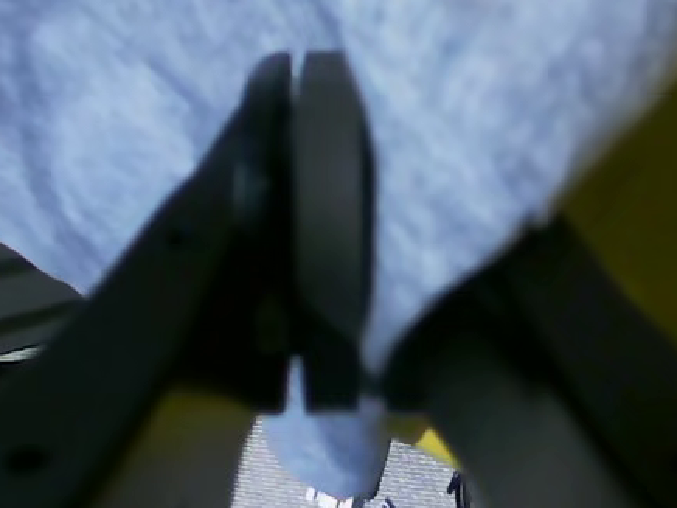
| point x=626, y=236 to point x=128, y=306 depth separation | 9.7 centimetres |
| point x=30, y=300 to point x=595, y=459 depth separation | 36.7 centimetres |
| point x=34, y=291 to point x=676, y=476 depth separation | 37.4 centimetres |
| distance between point x=541, y=378 and point x=128, y=306 | 3.7 centimetres |
| camera depth of point x=541, y=378 | 7.5 centimetres |
